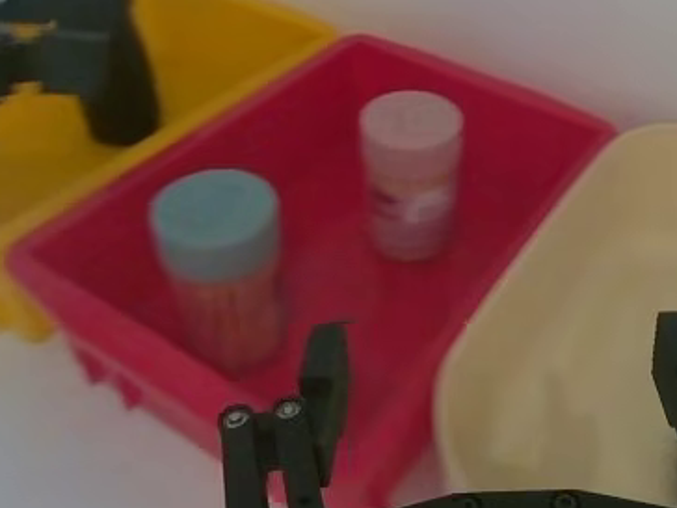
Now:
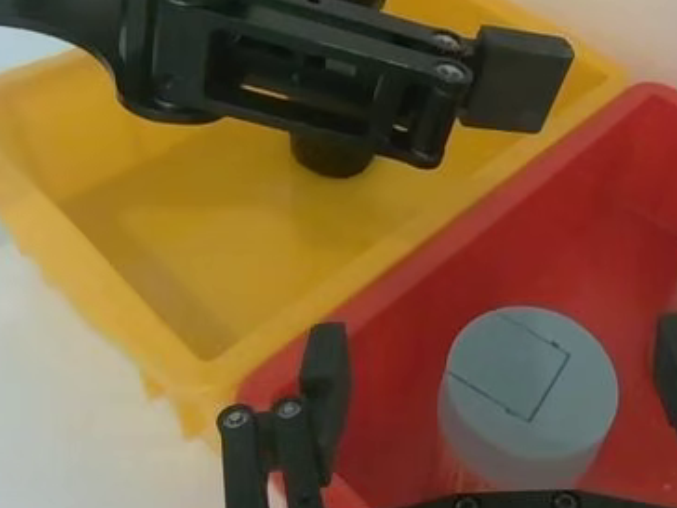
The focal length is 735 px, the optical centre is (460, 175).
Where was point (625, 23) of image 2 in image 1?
out of view
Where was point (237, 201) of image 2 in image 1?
[40, 171]
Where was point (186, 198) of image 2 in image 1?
out of view
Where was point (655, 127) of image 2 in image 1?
[366, 67]
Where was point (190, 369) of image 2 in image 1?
out of view
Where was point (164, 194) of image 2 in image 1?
out of view
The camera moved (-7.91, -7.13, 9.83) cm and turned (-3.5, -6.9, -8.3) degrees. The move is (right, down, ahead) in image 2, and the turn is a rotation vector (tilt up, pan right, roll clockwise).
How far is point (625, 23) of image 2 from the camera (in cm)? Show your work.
Same point in image 1: out of view, so can't triangulate
Depth ≈ 37.0 cm
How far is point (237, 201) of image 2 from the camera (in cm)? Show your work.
Same point in image 1: (40, 171)
Lens distortion: small
Without the rotation = (40, 171) rotated by (3.5, 6.9, 8.3) degrees = (156, 76)
Shift in y = 76 − 201 = -125 px
Pixels from centre = 76 − 175 = -99 px
Depth = (focal length × move down − pixels from centre × move ahead) ÷ shift = (735 × (-7.13) − (-99) × 9.83) ÷ (-125) = (-5240.55 − (-973.17)) ÷ (-125) = -4267.38 ÷ (-125) = 34.1 cm
